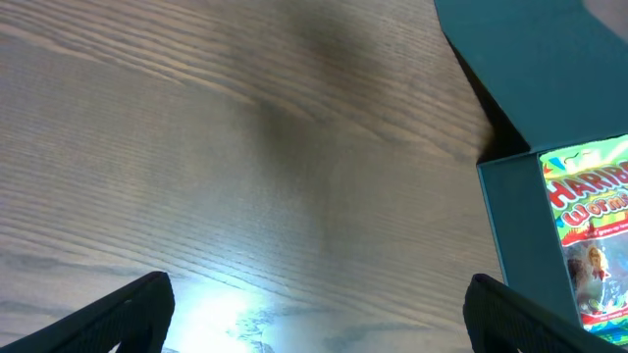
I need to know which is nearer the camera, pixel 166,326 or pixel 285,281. pixel 166,326
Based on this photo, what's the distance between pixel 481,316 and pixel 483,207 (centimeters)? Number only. 30.4
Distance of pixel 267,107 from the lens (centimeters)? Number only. 33.2
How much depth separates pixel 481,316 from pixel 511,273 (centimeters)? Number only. 24.9
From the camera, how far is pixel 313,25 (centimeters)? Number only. 34.9
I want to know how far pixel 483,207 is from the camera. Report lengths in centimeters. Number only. 35.5
